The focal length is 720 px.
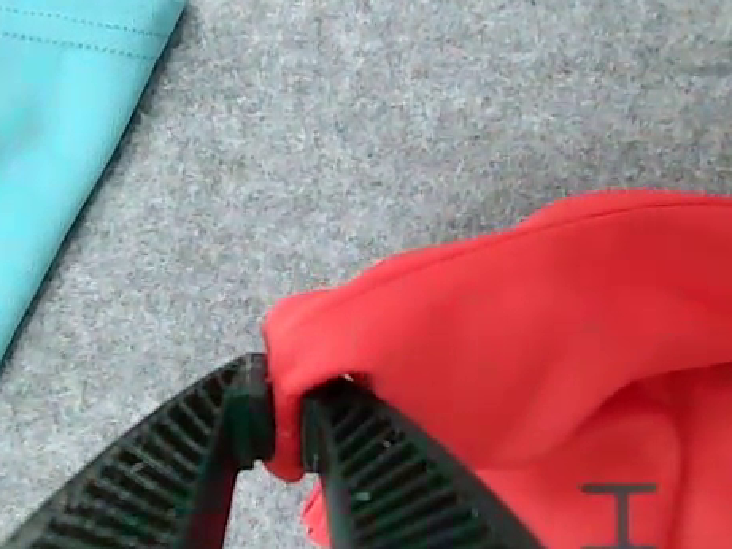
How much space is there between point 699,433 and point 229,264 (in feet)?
0.41

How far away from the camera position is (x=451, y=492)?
9.4cm

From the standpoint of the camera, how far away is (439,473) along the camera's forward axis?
98 millimetres

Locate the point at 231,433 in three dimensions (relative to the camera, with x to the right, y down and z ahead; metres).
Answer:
(-0.022, 0.025, 0.115)

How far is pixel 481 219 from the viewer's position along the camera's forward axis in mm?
197

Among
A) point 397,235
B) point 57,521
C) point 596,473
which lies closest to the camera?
point 57,521

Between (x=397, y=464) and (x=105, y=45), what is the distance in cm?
14.9

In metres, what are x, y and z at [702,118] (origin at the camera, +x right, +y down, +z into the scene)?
(0.087, -0.041, 0.194)

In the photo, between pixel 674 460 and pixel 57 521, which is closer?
pixel 57 521

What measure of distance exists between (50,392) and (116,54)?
98mm

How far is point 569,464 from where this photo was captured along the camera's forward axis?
0.17m

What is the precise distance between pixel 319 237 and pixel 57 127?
0.08 metres

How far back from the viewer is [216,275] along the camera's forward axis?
7.94 inches

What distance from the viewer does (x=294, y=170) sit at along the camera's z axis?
20.1cm

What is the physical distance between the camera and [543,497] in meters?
0.17

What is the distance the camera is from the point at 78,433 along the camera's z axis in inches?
8.00

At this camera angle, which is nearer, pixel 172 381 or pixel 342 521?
pixel 342 521

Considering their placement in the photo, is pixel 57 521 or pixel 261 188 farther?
pixel 261 188

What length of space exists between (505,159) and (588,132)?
0.02 metres

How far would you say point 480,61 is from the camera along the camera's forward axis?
7.83 inches

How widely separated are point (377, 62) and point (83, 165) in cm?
8.7

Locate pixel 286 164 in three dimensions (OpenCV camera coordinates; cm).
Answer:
(-2.2, -3.1, 20.1)

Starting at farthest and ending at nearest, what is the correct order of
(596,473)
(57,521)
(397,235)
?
(397,235) > (596,473) > (57,521)
